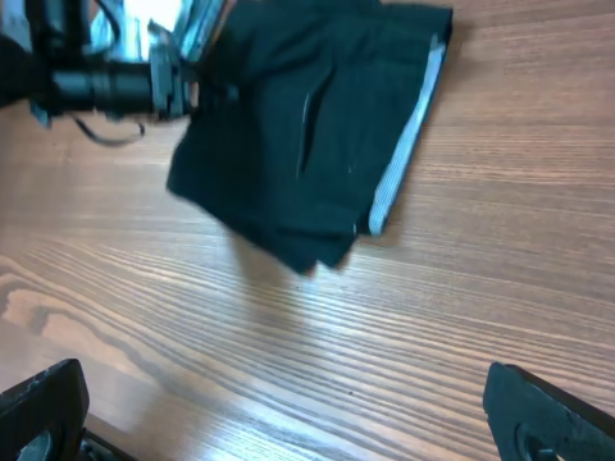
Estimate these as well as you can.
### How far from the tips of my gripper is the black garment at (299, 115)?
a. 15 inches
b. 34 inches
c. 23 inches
a

